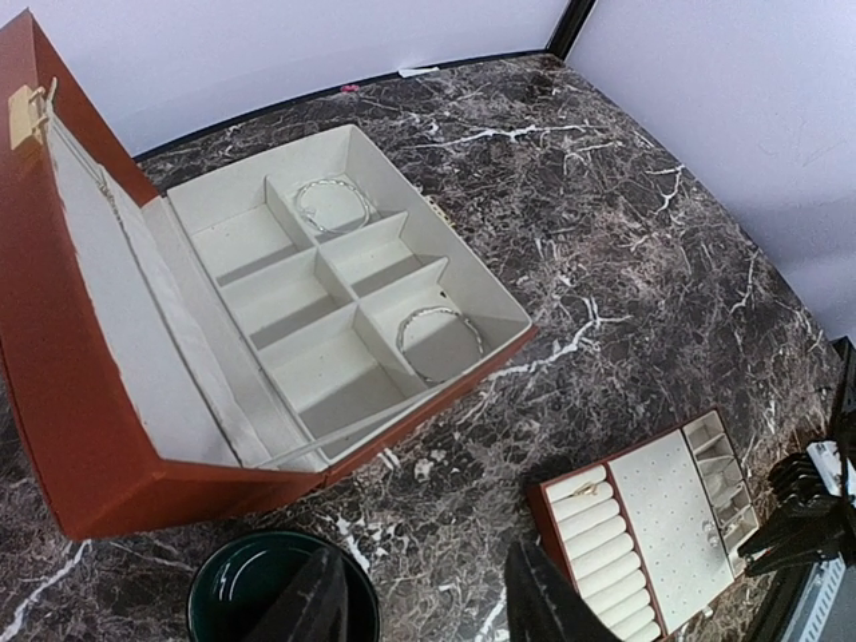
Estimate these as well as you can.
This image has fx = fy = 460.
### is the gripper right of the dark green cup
Yes

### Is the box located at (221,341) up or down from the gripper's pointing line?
Shift down.

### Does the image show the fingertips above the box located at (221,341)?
No.

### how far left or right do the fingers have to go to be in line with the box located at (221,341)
Approximately 11.5 cm to the left.

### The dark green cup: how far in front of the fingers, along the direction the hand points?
About 5.8 cm along the axis.

